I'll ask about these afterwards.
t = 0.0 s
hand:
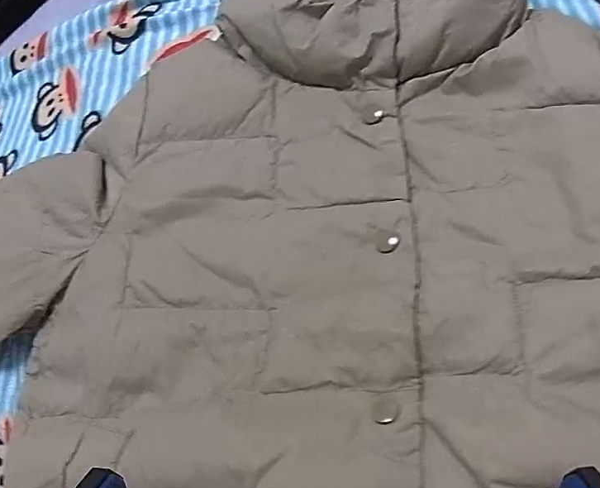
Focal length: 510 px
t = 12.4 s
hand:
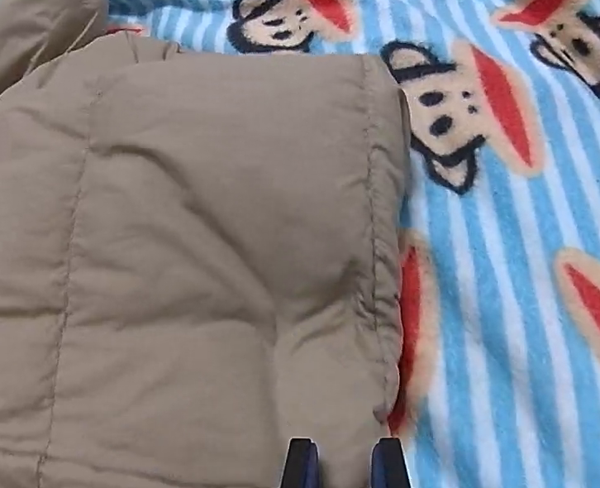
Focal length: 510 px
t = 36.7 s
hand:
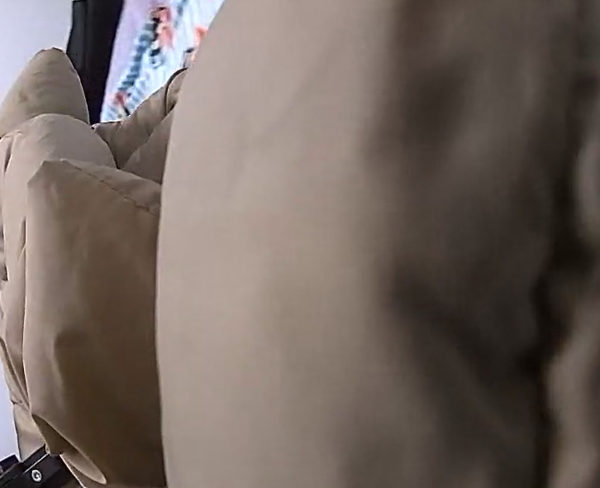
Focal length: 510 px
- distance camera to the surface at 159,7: 46.5 cm
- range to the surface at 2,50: 178.6 cm
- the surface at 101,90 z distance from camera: 77.6 cm
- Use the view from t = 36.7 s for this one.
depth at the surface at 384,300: 4.6 cm
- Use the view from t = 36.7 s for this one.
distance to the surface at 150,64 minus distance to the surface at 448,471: 43.8 cm
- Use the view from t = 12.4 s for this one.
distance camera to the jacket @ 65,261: 14.5 cm
